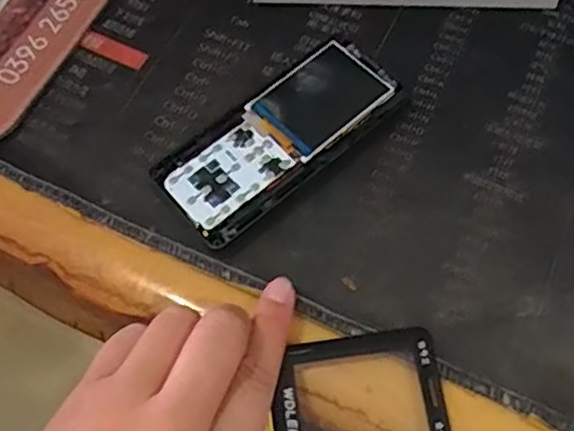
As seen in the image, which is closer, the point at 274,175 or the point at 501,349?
the point at 501,349

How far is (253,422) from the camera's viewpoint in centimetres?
23.9

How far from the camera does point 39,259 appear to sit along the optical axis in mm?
307

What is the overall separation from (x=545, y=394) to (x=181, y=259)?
16.6 cm

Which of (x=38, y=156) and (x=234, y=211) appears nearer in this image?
(x=234, y=211)

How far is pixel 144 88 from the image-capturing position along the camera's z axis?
33.8 cm

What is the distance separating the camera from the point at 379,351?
0.27 metres

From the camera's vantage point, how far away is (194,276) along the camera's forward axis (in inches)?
11.41

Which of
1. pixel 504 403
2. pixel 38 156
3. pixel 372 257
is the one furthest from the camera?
pixel 38 156

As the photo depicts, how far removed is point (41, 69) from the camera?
0.34 metres

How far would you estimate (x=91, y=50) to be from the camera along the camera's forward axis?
346 millimetres

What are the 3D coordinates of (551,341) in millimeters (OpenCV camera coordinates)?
(112, 53, 268)

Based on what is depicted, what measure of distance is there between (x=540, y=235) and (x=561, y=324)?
0.04m

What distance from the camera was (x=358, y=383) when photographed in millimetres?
268

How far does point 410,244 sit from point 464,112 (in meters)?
0.08

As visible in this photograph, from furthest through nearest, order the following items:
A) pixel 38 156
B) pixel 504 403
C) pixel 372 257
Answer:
1. pixel 38 156
2. pixel 372 257
3. pixel 504 403

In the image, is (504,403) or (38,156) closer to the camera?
(504,403)

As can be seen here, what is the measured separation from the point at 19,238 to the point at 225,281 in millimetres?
104

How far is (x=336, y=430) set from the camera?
0.27m

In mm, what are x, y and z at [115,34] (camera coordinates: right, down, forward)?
(-95, -100, 353)

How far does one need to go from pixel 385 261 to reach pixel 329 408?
69 mm

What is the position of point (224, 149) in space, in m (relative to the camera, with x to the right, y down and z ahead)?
(-0.030, -0.032, 0.306)

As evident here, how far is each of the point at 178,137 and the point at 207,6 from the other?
0.09 meters
